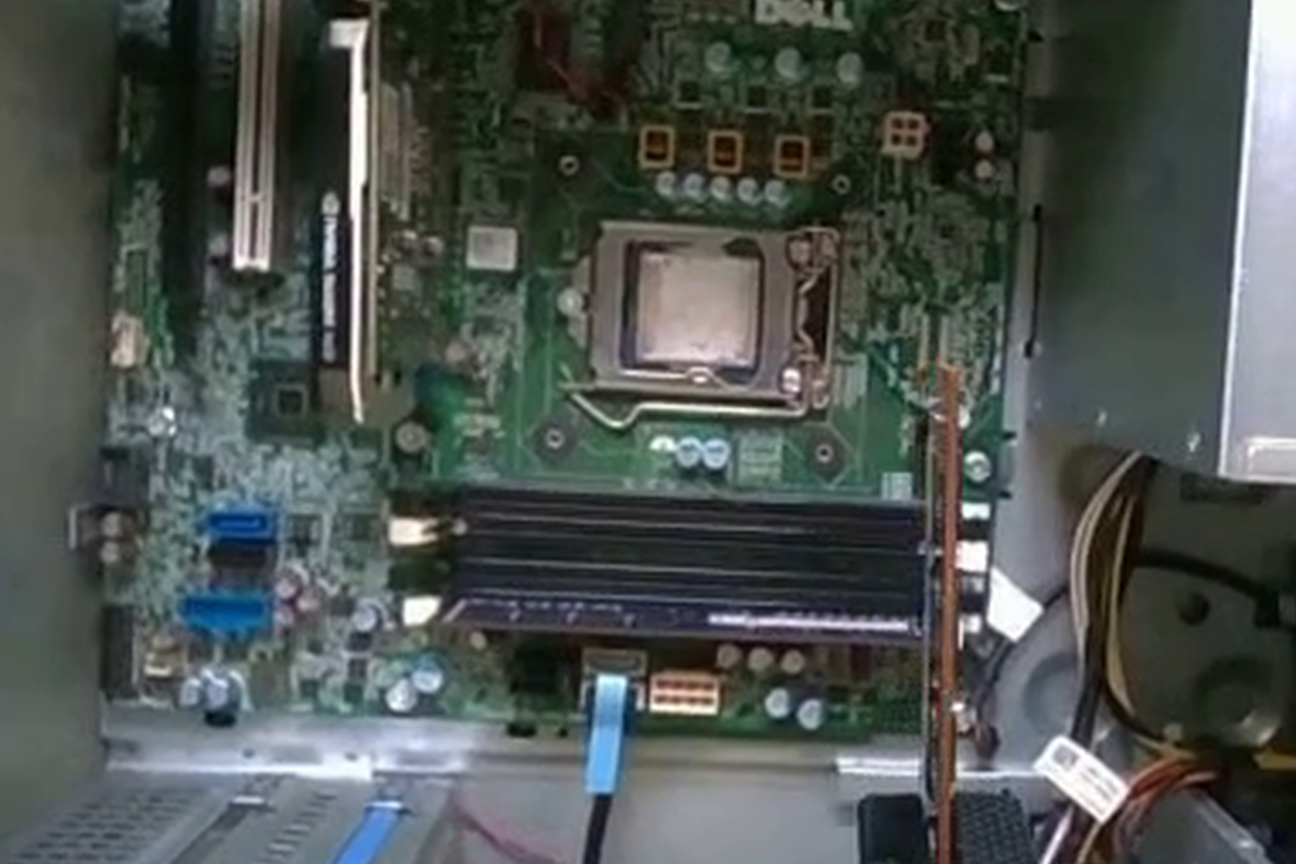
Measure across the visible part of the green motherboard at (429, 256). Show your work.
Actual size ~ 24.2 cm
Edge pixels: (114, 237), (1003, 292)
Size in pixels = sqrt((1003 - 114)**2 + (292 - 237)**2) = 891 px
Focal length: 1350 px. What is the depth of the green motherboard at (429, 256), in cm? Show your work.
Distance = focal length * actual size / size in pixels = 1350 * 24.2 / 891 = 36.7 cm
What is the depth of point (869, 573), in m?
0.376
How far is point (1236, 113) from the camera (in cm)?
24.2
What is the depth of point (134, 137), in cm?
35.6
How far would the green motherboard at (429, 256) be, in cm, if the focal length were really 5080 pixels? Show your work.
Distance = focal length * actual size / size in pixels = 5080 * 24.2 / 891 = 138.0 cm
